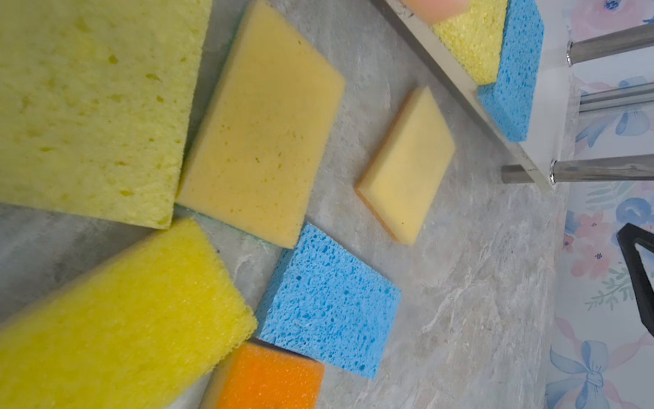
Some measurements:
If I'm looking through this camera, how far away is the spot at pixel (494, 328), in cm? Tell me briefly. 45.6 centimeters.
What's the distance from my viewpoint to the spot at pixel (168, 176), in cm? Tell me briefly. Around 18.5 centimeters.
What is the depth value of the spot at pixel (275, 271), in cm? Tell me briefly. Roughly 23.3 centimeters from the viewpoint.
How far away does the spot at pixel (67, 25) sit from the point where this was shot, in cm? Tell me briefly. 16.4 centimeters from the camera.
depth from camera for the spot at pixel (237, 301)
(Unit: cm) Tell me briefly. The spot at pixel (237, 301) sits about 20.1 centimeters away.
